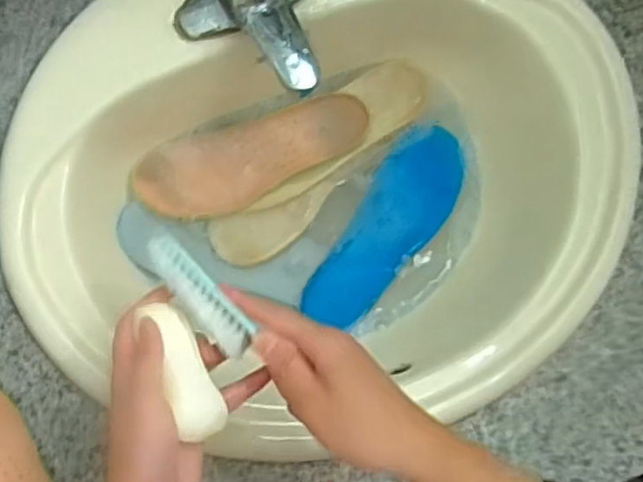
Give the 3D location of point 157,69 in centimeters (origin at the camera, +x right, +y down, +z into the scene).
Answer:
(-14.0, -14.6, 55.9)

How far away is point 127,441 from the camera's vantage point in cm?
36.8

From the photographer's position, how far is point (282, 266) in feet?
2.141

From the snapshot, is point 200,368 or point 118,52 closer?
point 200,368

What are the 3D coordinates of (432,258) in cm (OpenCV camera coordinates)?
(10.0, 1.6, 66.9)

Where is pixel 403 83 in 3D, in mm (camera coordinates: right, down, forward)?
(74, -153, 681)

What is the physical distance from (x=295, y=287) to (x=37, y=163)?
0.866 feet

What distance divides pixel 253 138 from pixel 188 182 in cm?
7.7

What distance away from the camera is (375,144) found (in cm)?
66.6

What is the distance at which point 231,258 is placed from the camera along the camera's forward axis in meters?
0.643

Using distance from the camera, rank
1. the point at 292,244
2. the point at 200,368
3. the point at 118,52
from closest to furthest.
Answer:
the point at 200,368 < the point at 118,52 < the point at 292,244

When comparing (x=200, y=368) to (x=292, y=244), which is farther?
(x=292, y=244)

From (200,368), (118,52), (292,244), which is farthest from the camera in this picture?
(292,244)

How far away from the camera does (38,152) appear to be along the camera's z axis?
528mm

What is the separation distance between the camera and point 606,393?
585 millimetres

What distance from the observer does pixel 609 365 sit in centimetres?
59.2

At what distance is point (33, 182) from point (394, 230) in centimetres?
33.4

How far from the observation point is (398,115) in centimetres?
68.0

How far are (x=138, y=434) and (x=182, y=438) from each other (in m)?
0.031

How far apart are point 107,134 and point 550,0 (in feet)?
1.300

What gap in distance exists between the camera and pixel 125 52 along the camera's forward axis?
1.830ft

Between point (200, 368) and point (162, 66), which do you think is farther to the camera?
point (162, 66)

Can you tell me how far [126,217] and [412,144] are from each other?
282mm
